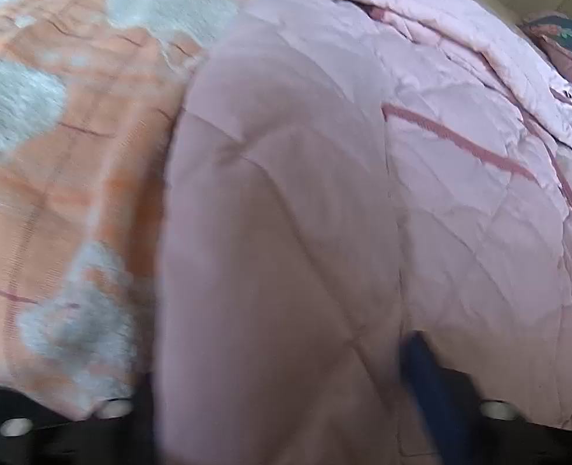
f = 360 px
How far do you reckon the pink quilted garment at (451, 183) is from the spot at (376, 33), in centimeters? Answer: 15.6 cm
Distance of the spot at (317, 342) from the lens, in centimeters? Answer: 9.9 cm
Find the depth of the spot at (550, 172). (in centimeters) Answer: 25.0 cm
Of the spot at (421, 299) and the pink quilted garment at (451, 183), which is a longer way from the camera? Answer: the pink quilted garment at (451, 183)
